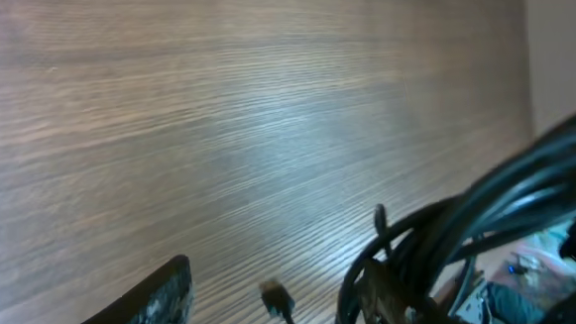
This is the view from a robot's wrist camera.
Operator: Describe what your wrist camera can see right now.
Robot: A brownish wood-grain surface fills most of the view. A bundle of black cables comes in from the right and runs toward the bottom of the picture, and dark shapes that look like gripper parts sit along the bottom edge. At the right edge, past the surface, there are some blurry, colourful items.
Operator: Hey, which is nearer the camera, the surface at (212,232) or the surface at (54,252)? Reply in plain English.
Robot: Measured from the camera, the closer of the surface at (212,232) and the surface at (54,252) is the surface at (54,252).
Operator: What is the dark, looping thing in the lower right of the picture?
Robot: A bundle of black cables
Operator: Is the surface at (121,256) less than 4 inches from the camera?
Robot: Nope
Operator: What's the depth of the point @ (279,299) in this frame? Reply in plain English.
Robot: The point @ (279,299) appears at a camera distance of 11.9 inches.
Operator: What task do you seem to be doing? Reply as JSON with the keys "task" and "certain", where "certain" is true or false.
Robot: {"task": "handling or sorting black cables on a wooden surface", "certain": false}
